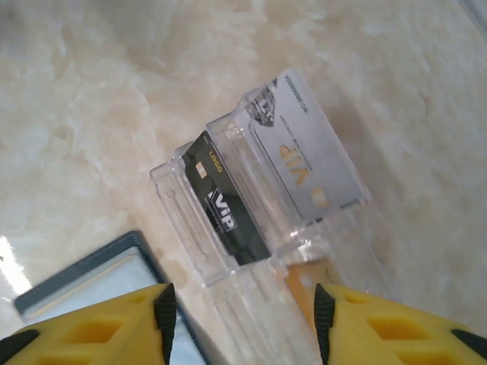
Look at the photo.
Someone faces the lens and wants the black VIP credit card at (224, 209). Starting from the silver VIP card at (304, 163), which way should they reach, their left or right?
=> right
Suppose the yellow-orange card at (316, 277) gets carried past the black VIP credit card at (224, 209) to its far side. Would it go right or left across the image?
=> left
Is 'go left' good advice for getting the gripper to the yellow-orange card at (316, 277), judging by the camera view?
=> no
